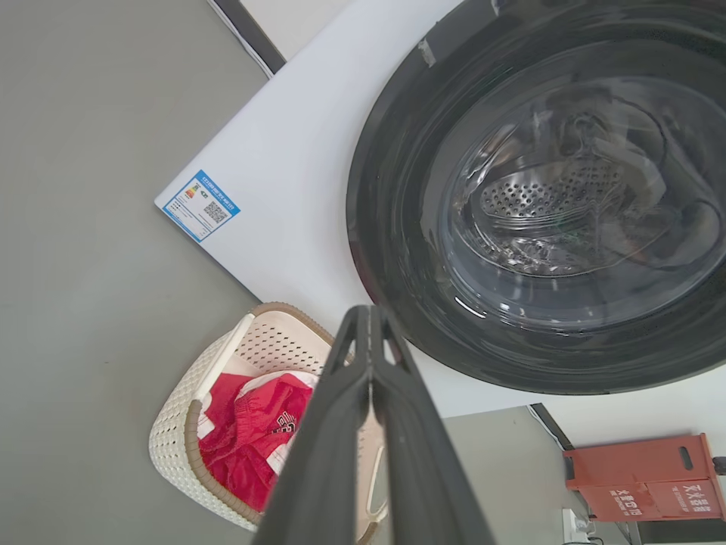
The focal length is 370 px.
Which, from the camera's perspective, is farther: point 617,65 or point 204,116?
point 204,116

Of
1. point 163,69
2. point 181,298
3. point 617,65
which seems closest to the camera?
point 617,65

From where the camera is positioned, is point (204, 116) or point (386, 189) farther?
point (204, 116)

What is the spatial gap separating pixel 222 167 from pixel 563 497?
1507 mm

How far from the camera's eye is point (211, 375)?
0.371 m

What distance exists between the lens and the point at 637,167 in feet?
1.208

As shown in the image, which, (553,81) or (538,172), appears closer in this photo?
(553,81)

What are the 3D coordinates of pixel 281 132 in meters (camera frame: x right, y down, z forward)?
(-0.092, -0.157, 0.410)

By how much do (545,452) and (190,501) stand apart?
122.9 cm

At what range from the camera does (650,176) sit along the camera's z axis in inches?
14.51

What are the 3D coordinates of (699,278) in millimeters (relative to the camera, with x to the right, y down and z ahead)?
(373, 8, 389)

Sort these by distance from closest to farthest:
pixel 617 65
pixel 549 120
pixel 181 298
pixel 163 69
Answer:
pixel 617 65
pixel 549 120
pixel 181 298
pixel 163 69

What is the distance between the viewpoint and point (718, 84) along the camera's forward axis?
27.8 cm

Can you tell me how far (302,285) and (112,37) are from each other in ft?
1.685

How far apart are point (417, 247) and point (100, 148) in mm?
462

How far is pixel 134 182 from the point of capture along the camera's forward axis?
1.750ft

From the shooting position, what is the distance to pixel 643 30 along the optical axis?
10.39 inches

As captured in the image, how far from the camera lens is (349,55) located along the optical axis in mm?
340

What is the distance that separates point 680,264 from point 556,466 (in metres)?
1.217

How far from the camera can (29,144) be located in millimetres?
446

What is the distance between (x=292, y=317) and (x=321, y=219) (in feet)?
0.443

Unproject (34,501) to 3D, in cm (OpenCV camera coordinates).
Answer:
(-31.4, 21.9, 34.8)

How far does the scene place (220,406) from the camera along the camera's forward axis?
1.565 feet
